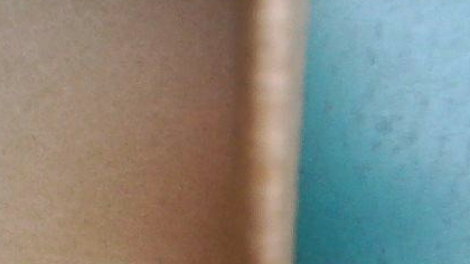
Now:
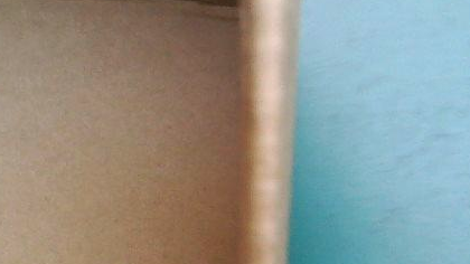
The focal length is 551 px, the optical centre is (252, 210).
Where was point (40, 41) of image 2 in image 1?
out of view
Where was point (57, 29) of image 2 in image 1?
out of view
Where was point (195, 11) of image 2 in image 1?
out of view
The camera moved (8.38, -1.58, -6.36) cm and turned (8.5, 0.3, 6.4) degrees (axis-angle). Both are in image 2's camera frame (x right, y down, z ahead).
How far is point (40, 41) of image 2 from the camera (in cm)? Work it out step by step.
In image 1: out of view, so can't triangulate
Depth ≈ 14.7 cm
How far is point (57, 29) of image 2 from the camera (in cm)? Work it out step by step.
In image 1: out of view, so can't triangulate
Depth ≈ 14.6 cm
